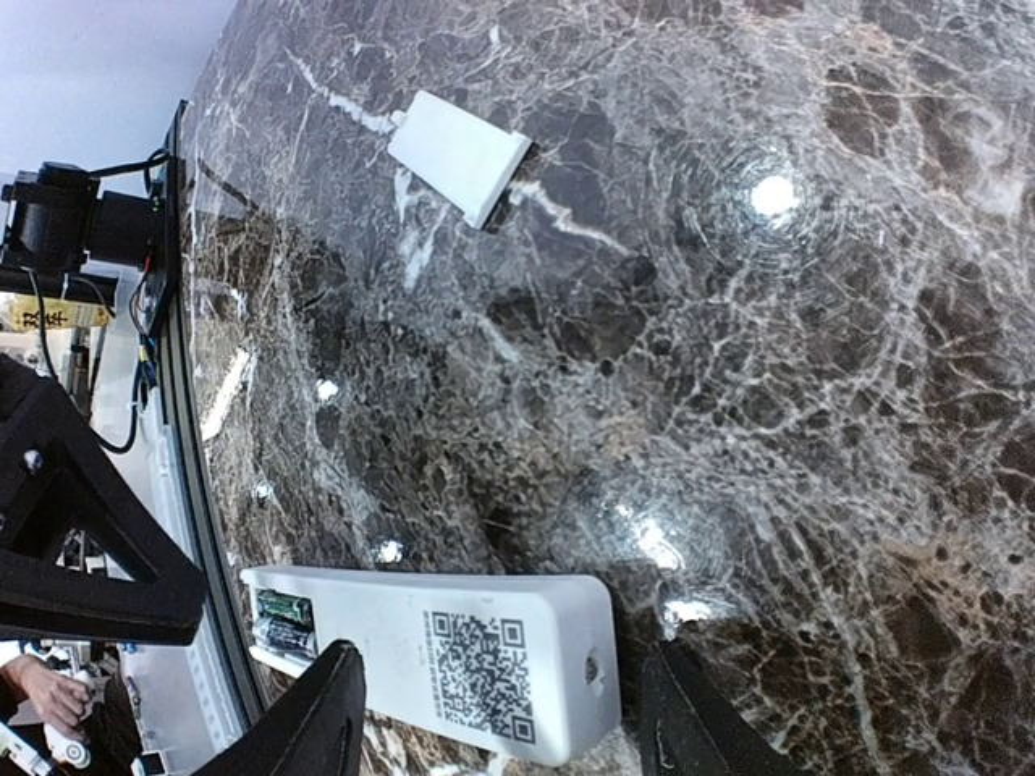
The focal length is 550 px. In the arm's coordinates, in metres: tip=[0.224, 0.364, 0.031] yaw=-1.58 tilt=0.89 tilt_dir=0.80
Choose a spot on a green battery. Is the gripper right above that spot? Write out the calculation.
Green battery: pixel (275, 605)
Where the gripper would land: (506, 670)
Offset right in the picture ≈ -0.102 m
Offset up in the picture ≈ -0.010 m, ignoring height (the point only appears above the landing spot because of the viewpoint)
Picture right, in the arm's axes = (cos(yaw), sin(yaw)) = (cos(-1.58), sin(-1.58)) = (-0.009, -1.000)
Picture up, in the arm's axes = (-sin(yaw), cos(yaw)) = (1.000, -0.009)
Move = offset right × picture right + offset up × picture up = -0.102 × (-0.009, -1.000) + (-0.010) × (1.000, -0.009) = (-0.009, 0.102) m
Target = tip + move = (0.224, 0.364) + (-0.009, 0.102) = (0.215, 0.466) m
Length of the move = √((-0.009)² + 0.102²) = 0.102 m
Lined up (within 0.02 m)? 0.102 ≥ 0.02, so no
